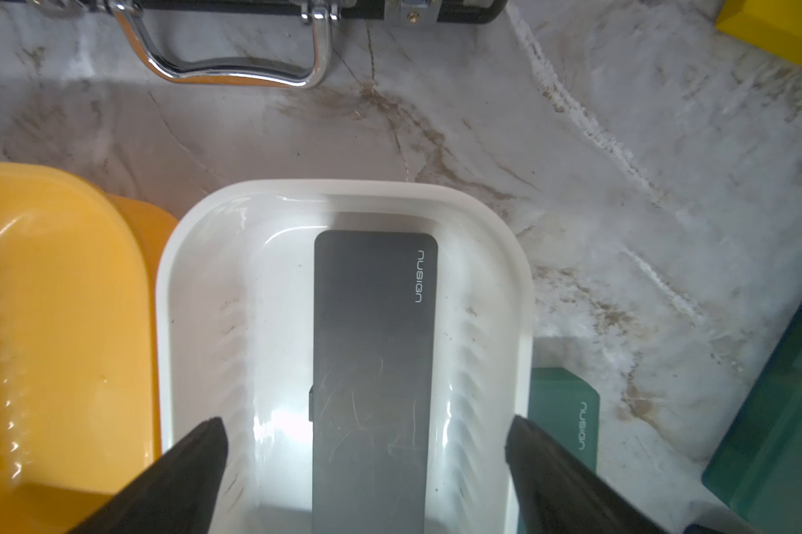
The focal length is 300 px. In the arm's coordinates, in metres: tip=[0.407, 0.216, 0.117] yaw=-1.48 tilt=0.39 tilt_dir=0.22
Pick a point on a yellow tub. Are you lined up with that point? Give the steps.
Yellow tub: at (38, 287)
Spot straight below the gripper: (377, 351)
Error right in the image ≈ -0.221 m
Error up in the image ≈ 0.029 m
Image right, in the arm's axes = (cos(yaw), sin(yaw)) = (cos(-1.48), sin(-1.48)) = (0.091, -0.996)
Image up, in the arm's axes = (-sin(yaw), cos(yaw)) = (0.996, 0.091)
Move = error right * image right + error up * image up = -0.221 * (0.091, -0.996) + 0.029 * (0.996, 0.091) = (0.009, 0.223) m
New position = tip + move = (0.407, 0.216) + (0.009, 0.223) = (0.416, 0.439) m
Distance to move = sqrt(0.009^2 + 0.223^2) = 0.223 m
Lined up (within 0.02 m)? 0.223 >= 0.02, so no
